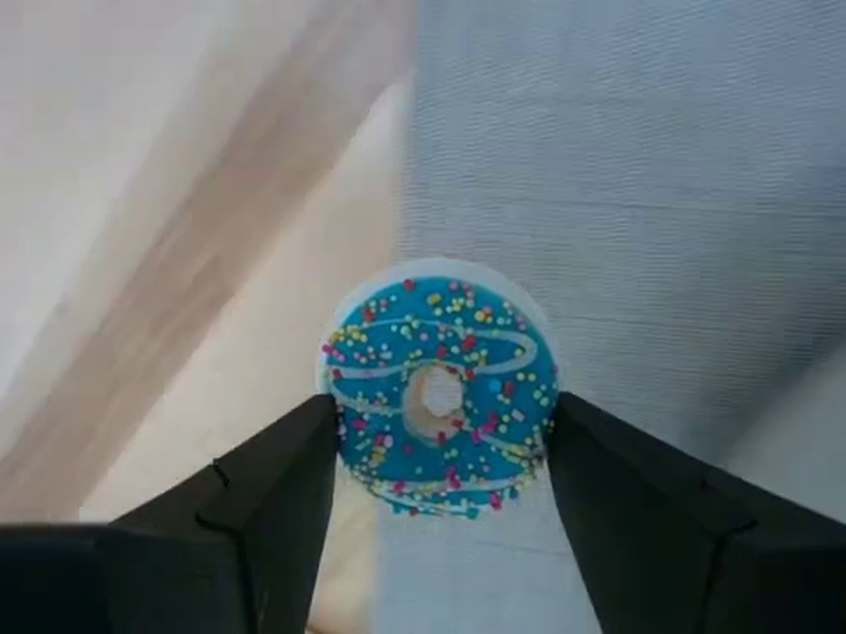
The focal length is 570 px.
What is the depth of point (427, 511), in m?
0.104
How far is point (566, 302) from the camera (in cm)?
15.2
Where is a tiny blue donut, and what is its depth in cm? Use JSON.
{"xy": [437, 370], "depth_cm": 10.1}
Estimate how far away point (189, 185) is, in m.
0.159
